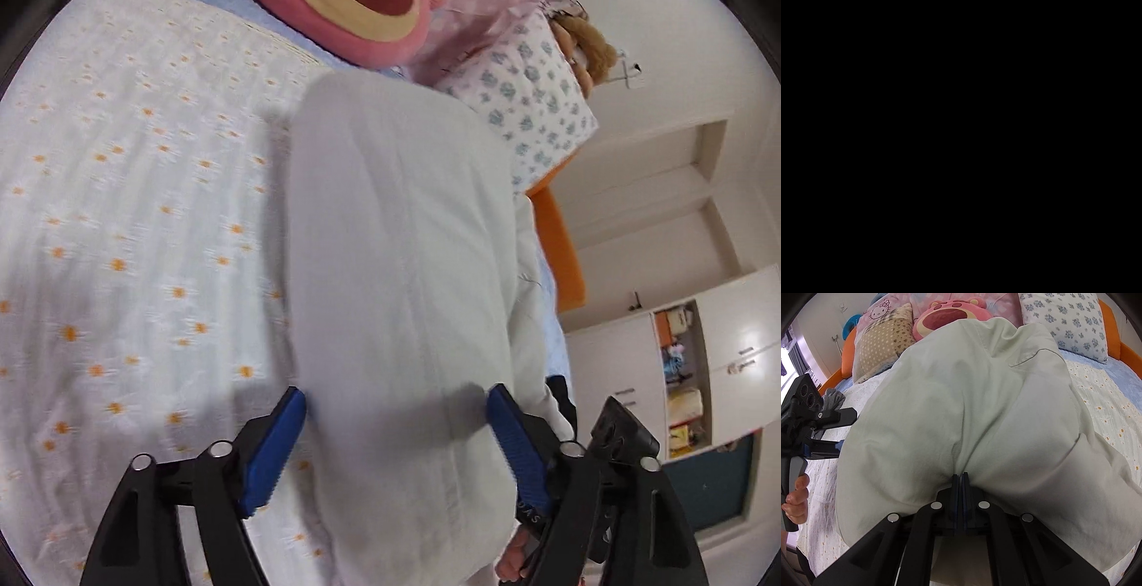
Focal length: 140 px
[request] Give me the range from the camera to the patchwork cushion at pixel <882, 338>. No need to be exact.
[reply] 16 inches
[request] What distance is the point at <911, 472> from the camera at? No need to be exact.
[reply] 4 inches
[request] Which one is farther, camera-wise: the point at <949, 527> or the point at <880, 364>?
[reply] The point at <880, 364>
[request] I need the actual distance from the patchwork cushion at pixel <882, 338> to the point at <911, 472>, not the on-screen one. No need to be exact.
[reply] 25 inches
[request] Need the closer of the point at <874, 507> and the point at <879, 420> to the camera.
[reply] The point at <874, 507>
